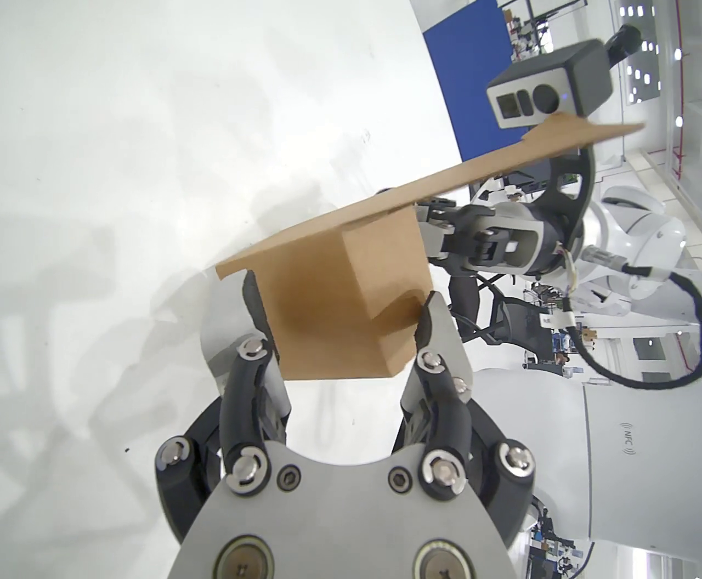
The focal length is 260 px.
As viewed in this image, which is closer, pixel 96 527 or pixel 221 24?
pixel 96 527

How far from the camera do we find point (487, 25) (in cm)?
99.3

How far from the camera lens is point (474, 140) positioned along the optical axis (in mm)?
1254

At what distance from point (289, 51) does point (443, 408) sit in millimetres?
302

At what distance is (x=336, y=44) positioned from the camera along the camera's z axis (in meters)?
0.28

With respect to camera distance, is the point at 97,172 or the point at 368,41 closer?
the point at 97,172

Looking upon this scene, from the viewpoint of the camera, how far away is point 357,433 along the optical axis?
0.25m

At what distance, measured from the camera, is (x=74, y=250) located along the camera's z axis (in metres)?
0.11

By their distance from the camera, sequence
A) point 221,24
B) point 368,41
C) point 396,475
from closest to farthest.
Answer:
point 396,475
point 221,24
point 368,41

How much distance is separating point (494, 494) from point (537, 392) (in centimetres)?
40.9

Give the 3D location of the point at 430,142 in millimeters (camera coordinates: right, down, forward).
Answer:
(167, -289, 482)

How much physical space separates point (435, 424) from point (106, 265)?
15.4 cm

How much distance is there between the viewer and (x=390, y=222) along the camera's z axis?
0.415ft

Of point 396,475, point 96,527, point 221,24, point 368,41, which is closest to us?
point 396,475

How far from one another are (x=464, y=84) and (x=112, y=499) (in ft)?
5.38

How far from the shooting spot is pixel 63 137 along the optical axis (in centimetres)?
10.8

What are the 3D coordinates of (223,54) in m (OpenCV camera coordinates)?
(-0.083, -0.171, 0.174)

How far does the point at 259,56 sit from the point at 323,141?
82 mm

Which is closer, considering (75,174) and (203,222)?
(75,174)

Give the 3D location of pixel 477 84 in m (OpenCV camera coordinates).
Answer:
(0.615, -0.960, 1.126)

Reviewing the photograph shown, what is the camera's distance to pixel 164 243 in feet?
0.46

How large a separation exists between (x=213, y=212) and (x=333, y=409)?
0.598 feet

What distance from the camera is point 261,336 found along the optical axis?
93 mm
